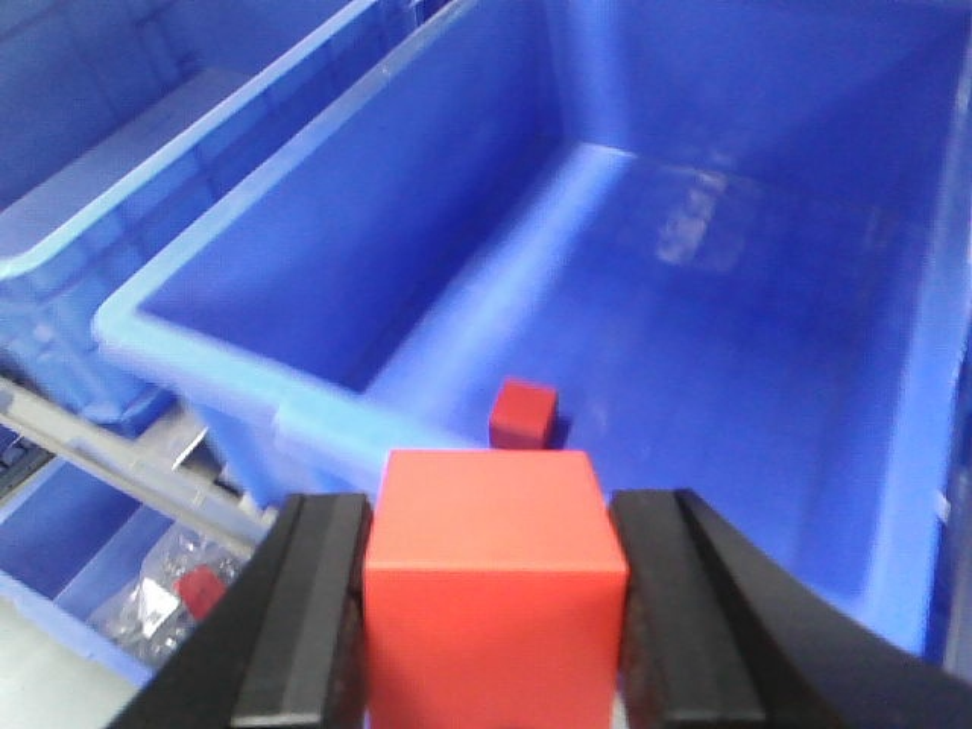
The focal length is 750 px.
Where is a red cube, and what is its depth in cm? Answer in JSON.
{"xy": [524, 410], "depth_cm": 43.8}
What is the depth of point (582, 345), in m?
0.514
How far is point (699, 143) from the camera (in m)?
0.618
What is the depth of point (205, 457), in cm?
48.1
